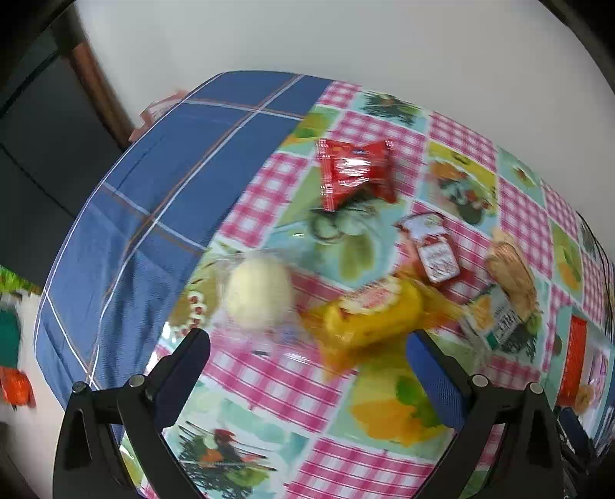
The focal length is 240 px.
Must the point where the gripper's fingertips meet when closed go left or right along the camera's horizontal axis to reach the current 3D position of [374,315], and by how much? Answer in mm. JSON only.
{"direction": "right", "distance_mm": 44}

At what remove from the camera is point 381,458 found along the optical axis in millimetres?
143

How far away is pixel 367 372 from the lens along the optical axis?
0.174 m

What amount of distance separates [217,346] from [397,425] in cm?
17.0

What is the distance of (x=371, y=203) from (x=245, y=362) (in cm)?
19.2

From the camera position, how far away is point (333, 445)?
5.94 inches

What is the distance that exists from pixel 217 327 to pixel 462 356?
22.6 cm

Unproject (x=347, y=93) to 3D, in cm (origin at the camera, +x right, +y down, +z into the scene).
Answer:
(6.5, -26.8, 29.7)

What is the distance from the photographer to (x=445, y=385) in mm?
68

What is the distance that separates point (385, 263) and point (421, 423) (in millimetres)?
152

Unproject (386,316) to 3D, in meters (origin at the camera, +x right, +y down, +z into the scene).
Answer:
(0.052, 0.035, 0.146)

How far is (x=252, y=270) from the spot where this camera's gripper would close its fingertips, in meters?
0.057

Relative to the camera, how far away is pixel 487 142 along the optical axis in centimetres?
26.3

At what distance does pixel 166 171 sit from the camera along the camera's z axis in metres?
0.262

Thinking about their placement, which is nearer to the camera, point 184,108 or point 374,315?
point 374,315

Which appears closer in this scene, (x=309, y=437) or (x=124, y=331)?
(x=309, y=437)

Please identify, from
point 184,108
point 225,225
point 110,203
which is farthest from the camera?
point 184,108

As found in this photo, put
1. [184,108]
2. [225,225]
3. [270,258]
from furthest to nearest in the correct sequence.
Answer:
[184,108], [225,225], [270,258]

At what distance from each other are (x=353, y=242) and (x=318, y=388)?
0.132 m

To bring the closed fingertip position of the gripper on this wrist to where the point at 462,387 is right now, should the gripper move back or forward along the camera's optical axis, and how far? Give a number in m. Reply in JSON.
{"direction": "back", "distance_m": 0.070}

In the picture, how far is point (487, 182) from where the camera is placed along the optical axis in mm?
236

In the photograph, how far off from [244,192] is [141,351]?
0.651ft

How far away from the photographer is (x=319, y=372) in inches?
6.92

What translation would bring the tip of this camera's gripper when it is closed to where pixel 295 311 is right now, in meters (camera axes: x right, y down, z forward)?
(-0.007, -0.003, 0.027)

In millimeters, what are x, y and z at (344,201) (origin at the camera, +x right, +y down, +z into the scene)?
(38, -64, 232)

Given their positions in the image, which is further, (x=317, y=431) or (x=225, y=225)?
(x=225, y=225)

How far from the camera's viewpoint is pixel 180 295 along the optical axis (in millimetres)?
201
